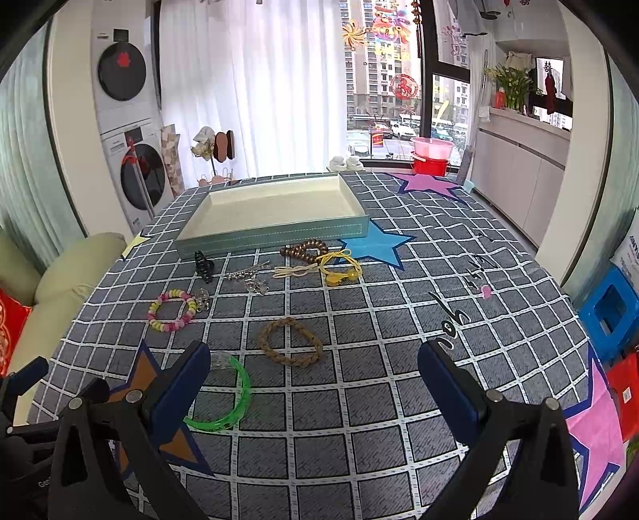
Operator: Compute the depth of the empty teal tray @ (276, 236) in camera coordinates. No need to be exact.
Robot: 337 mm.
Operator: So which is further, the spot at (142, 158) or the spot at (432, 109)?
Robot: The spot at (432, 109).
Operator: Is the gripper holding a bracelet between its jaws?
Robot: No, the jaws are empty.
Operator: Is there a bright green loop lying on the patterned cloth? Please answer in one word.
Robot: Yes
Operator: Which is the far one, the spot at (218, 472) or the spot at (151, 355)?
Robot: The spot at (151, 355).
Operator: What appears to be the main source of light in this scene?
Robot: Daylight from the windows.
